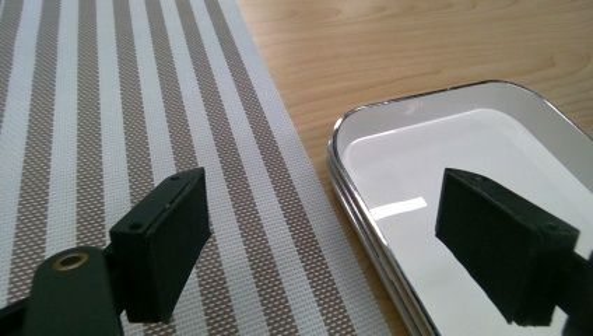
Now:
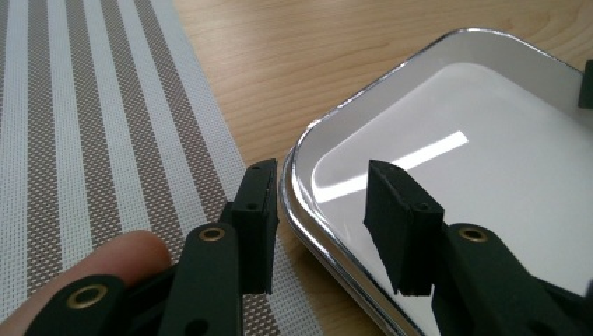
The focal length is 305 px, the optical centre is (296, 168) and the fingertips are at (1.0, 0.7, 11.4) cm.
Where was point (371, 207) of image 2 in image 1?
[450, 220]
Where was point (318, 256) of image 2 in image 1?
[377, 265]
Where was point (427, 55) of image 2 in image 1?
[468, 91]
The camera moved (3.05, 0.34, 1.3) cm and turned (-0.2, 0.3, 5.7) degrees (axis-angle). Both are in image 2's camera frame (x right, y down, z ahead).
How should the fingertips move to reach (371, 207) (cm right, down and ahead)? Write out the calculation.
Match in image 1: (450, 220)
Lens distortion: small
Without the rotation = (450, 220) rotated by (0.2, -0.3, -5.7) degrees = (452, 203)
Disparity in x = 452 - 371 = 81 px
Pixels from centre = 452 - 296 = 156 px
Depth = (focal length * move right - pixels from centre * move ahead) / disparity = (305 * 3.05 - 156 * 1.3) / 81 = (930.25 - 202.8) / 81 = 727.45 / 81 = 9.0 cm
Right of the camera = (x - centre x) * depth / focal length = (371 - 296) * 9.0 / 305 = 2.2 cm
Down from the camera = (y - centre y) * depth / focal length = (207 - 168) * 9.0 / 305 = 1.2 cm
From the fingertips = (right, down, depth) - fingertips = (2.2, 1.2, 9.0) - (1.0, 0.7, 11.4) = (1.2, 0.5, -2.4) cm
Between the fingers? yes
